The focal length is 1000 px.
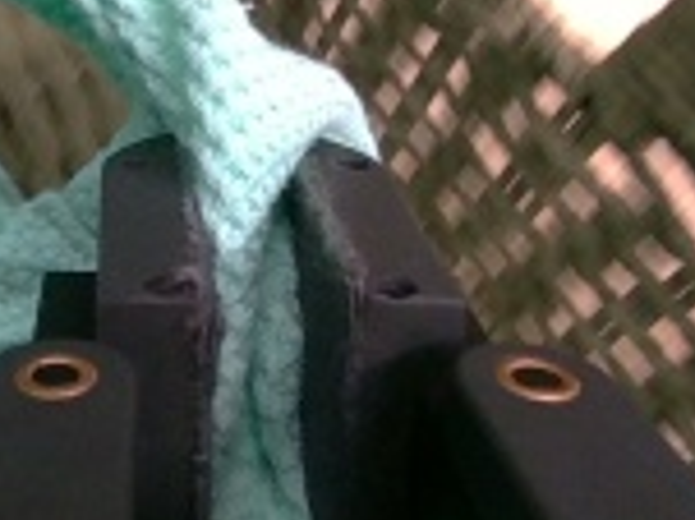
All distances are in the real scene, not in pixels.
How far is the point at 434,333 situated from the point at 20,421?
0.03 metres

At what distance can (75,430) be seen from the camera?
0.07 m

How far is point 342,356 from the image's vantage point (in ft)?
0.27

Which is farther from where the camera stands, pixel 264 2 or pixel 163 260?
pixel 264 2

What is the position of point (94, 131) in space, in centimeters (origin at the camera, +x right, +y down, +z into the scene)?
(-5.4, -2.7, 20.5)

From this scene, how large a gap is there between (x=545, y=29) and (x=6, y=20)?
11.5 centimetres

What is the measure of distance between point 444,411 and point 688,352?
0.10 metres

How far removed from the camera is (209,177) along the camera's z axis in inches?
3.68

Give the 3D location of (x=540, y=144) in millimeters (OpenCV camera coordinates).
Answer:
(30, -19, 169)

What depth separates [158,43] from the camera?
9.5 cm

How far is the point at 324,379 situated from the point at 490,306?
124 mm

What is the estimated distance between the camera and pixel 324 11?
19.8cm

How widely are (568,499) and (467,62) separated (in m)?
0.12

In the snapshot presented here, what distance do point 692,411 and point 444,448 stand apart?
4.28 inches

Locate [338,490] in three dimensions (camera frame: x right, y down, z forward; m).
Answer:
(-0.001, 0.018, 0.083)

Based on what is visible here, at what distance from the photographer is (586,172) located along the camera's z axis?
0.17 metres

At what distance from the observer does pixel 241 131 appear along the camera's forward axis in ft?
0.31

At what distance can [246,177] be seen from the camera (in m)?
0.09

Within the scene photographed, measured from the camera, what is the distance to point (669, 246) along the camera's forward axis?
160 millimetres
